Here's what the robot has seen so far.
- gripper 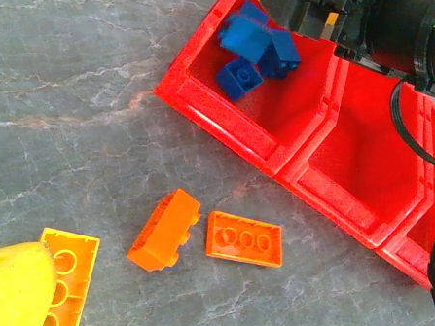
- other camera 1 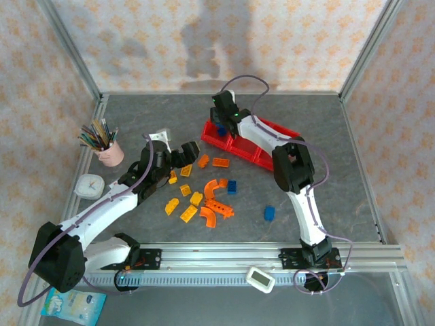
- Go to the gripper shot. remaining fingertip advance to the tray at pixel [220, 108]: 20 cm
